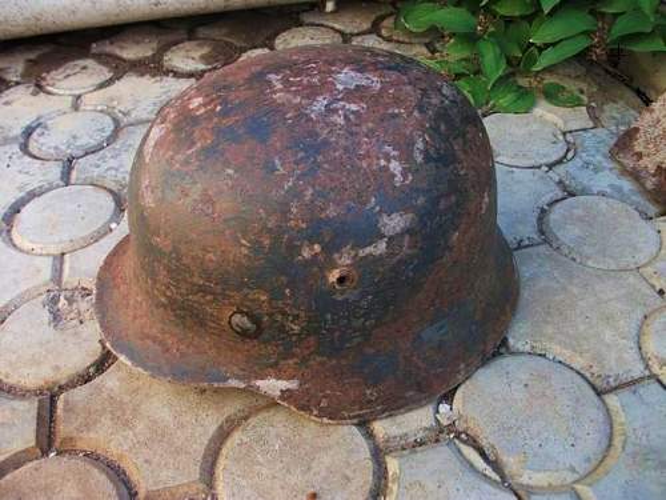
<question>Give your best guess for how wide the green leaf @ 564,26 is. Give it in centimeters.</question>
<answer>Approx. 2.6 cm.</answer>
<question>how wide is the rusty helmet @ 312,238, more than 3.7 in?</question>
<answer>Yep.</answer>
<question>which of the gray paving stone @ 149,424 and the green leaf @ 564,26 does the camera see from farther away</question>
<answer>The green leaf.</answer>
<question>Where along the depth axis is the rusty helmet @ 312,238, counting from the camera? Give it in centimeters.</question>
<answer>Approx. 61.4 cm.</answer>
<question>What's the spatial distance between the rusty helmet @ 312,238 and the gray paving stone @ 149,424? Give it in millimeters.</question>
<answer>Approx. 188 mm.</answer>
